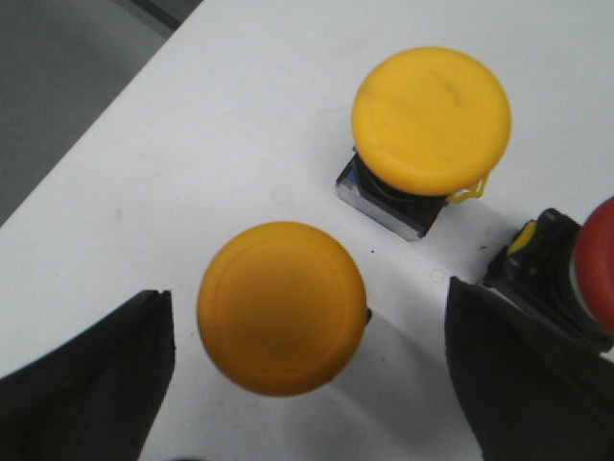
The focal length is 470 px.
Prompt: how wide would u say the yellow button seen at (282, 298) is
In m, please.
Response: 0.038 m or so.

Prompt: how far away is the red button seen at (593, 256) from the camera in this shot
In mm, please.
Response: I'd estimate 103 mm.

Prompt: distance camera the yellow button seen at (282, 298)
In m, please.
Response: The yellow button seen at (282, 298) sits about 0.104 m away.

